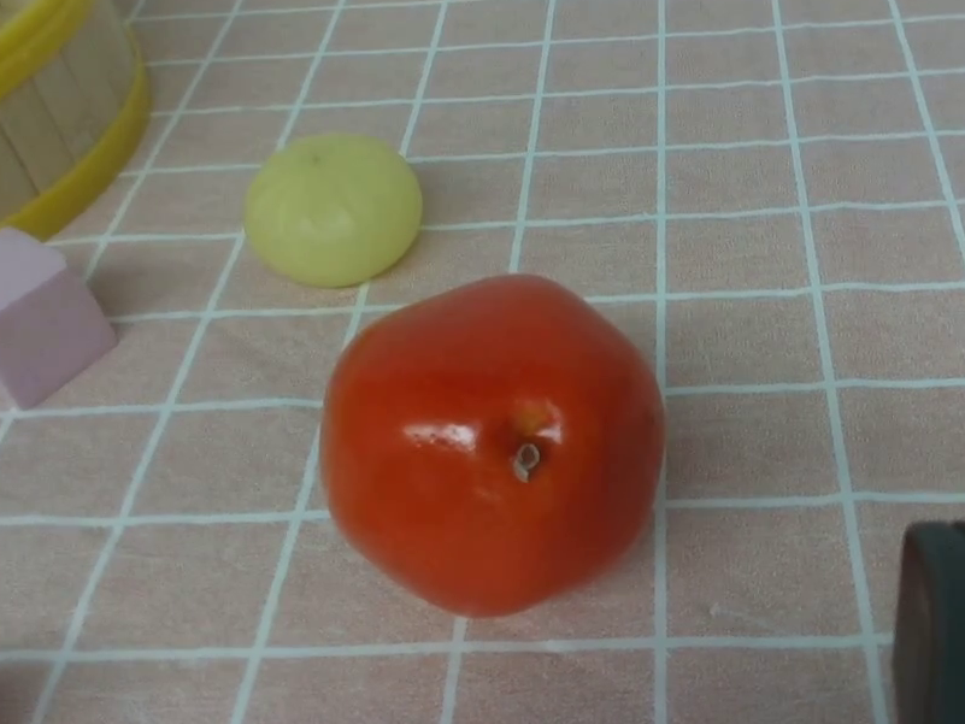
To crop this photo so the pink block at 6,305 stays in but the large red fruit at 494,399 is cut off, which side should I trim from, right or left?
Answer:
Right.
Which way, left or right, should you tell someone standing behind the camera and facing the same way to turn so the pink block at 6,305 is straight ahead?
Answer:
Left.
